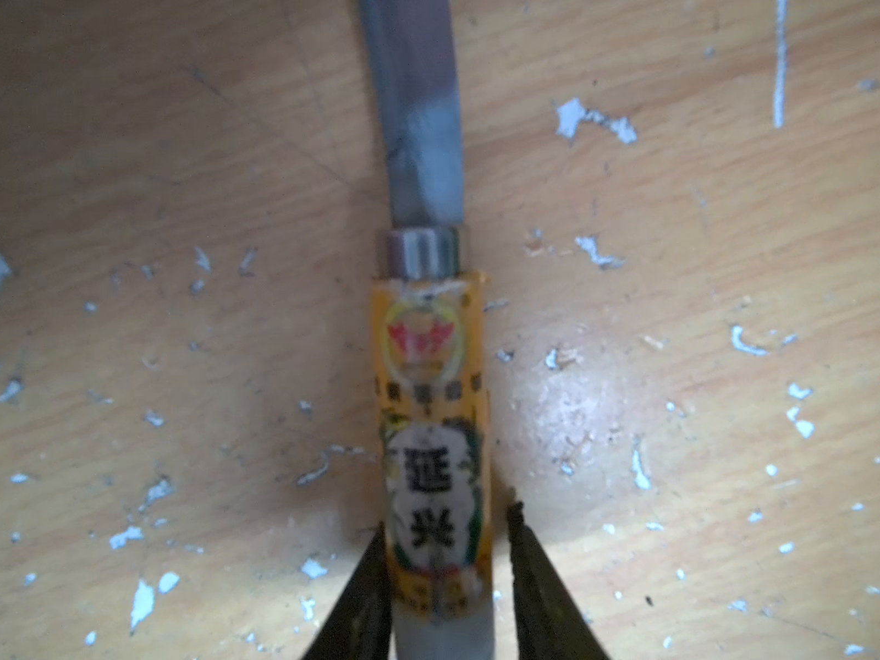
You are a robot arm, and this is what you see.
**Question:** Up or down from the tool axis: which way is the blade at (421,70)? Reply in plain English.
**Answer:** In the gripper's own frame, pointing straight at the blade at (421,70) requires the gripper to move up.

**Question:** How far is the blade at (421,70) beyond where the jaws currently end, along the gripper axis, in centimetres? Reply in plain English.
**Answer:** The along-axis distance from the fingertips to the blade at (421,70) works out to 1.5 centimetres.

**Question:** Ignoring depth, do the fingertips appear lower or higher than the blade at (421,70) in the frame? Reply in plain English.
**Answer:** In the frame, the fingertips appear lower than the blade at (421,70).

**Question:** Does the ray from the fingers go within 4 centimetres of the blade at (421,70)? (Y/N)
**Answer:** N

